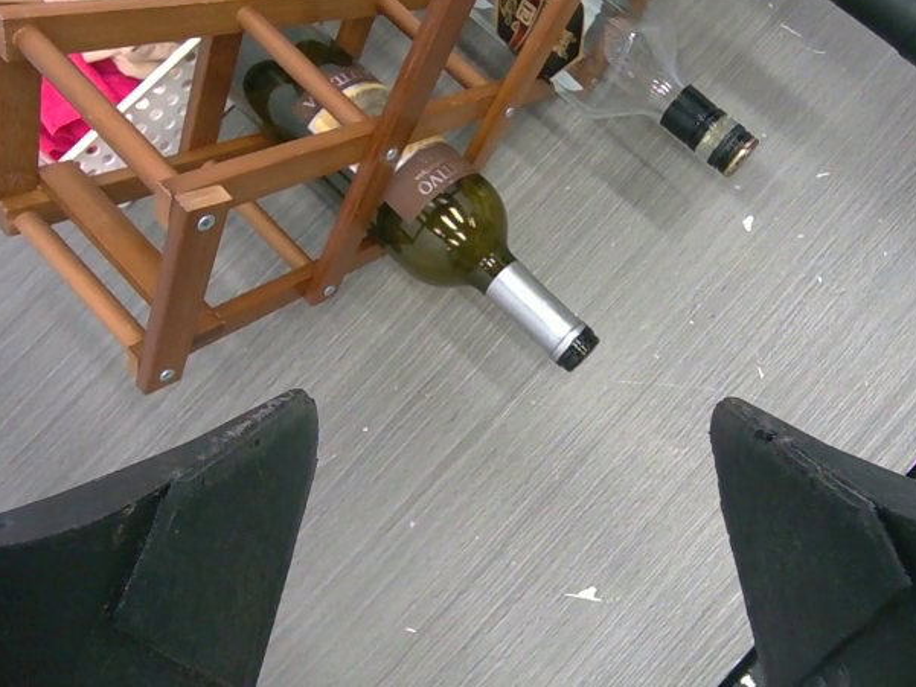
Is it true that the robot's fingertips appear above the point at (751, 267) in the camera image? no
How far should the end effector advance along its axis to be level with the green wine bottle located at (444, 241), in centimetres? ~19.4 centimetres
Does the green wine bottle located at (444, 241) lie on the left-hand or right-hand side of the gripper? left
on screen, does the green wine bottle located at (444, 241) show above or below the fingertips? above
